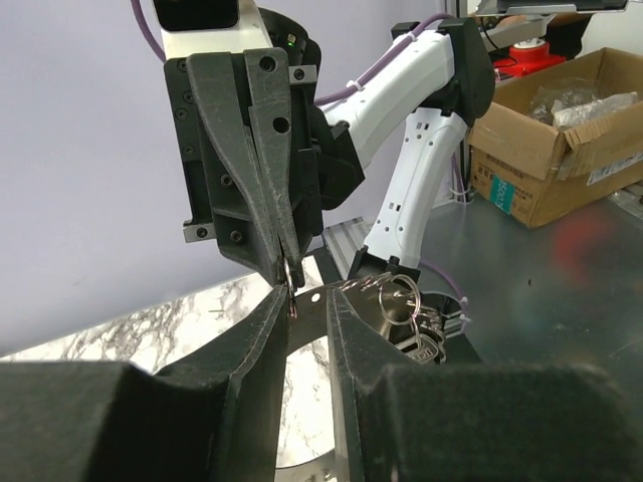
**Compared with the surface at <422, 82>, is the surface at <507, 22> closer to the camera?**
No

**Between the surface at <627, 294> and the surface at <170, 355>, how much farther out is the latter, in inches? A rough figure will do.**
4 inches

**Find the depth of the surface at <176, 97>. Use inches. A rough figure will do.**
8 inches

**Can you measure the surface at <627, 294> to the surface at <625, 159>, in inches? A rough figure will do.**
10 inches

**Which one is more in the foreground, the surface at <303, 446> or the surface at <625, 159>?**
The surface at <303, 446>

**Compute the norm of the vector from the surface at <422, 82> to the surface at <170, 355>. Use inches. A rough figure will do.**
22 inches

